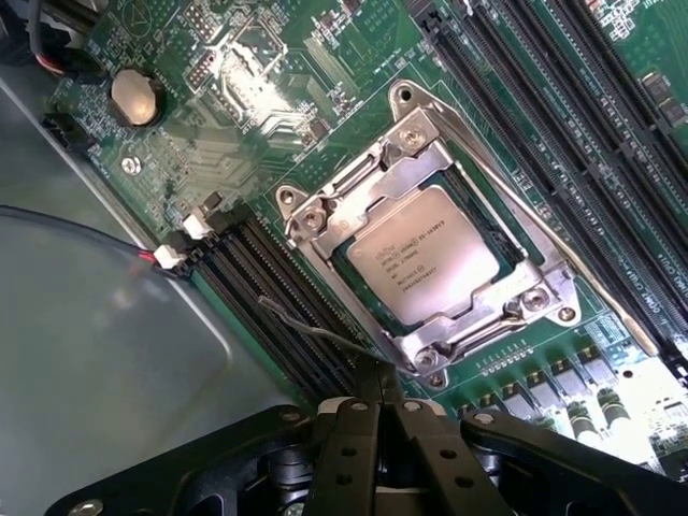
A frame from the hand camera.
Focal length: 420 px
How far off is point x=105, y=70 from the board at x=247, y=106 (cm)? Return JSON.
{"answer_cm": 6.2}
what is distance of point x=235, y=115 to the camera
[cm] Return JSON.
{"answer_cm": 15.8}
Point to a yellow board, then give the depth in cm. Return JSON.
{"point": null, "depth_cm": null}
Give a pixel on the cpu, and its distance along the optical axis in cm. Return JSON.
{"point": [424, 255], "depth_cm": 14.9}
How far away does the motherboard at x=247, y=129 sit from the point where this was shot (cm)? Return JSON.
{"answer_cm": 15.9}
distance from camera to point x=625, y=455 (cm)? Return JSON.
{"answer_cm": 16.4}
Find a socket. Give the pixel, then the depth in cm. Return JSON.
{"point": [309, 221], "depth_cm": 15.9}
